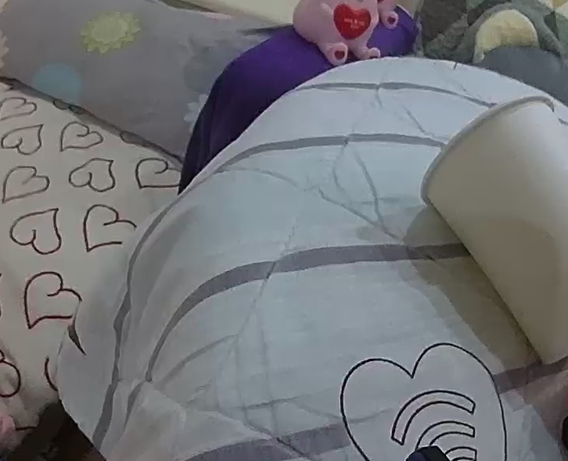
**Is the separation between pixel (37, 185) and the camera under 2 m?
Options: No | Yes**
Yes

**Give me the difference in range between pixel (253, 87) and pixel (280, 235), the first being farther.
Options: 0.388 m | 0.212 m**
0.388 m

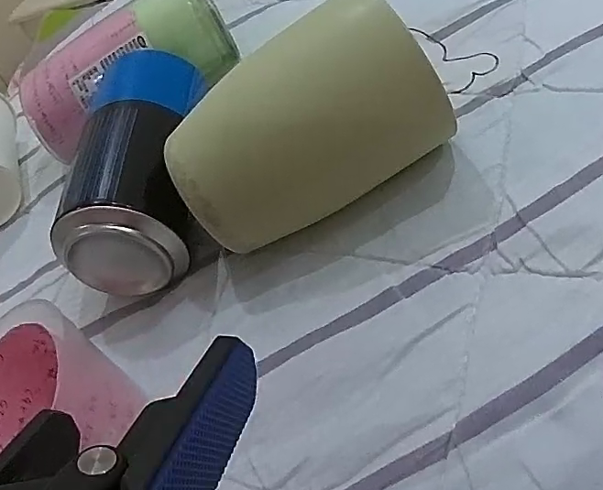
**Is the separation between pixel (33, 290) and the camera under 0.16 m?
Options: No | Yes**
No

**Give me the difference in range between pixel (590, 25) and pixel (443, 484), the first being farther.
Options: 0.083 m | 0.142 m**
0.083 m

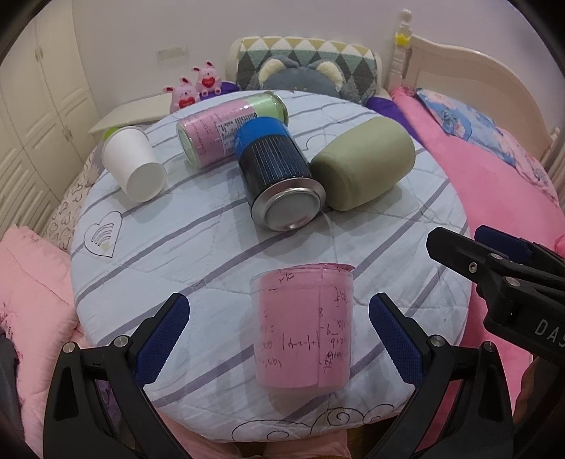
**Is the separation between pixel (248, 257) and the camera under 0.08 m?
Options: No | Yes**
No

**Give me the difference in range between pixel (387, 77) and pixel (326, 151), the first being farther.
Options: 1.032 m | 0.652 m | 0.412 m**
0.652 m

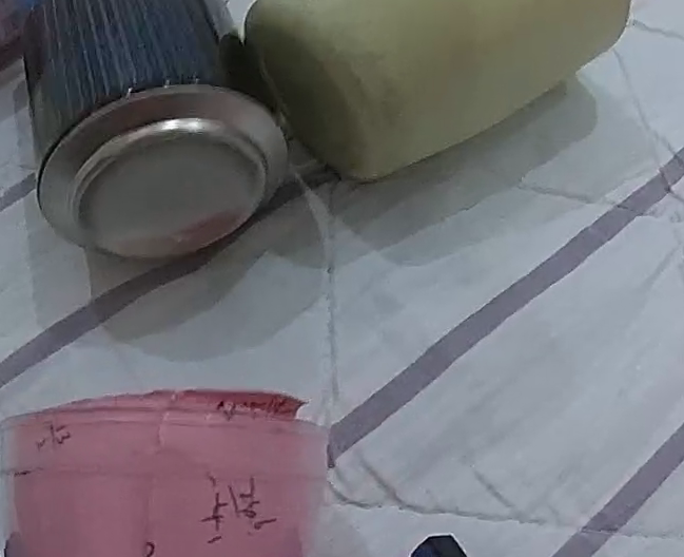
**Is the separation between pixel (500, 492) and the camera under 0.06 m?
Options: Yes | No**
No

